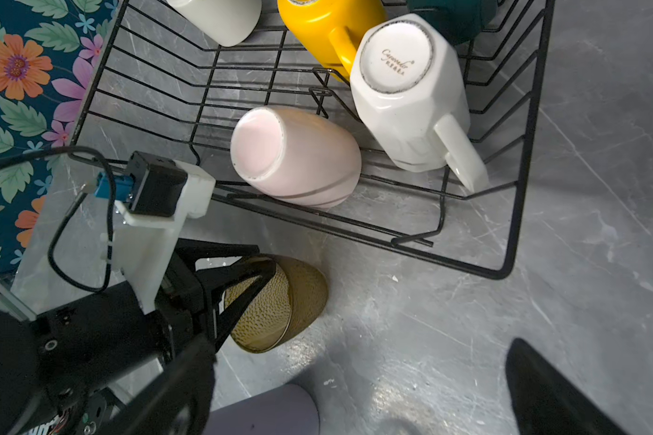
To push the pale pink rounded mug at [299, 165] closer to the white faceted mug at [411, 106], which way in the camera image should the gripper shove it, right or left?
Right.

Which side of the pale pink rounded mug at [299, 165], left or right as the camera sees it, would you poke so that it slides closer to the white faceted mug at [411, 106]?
Left.

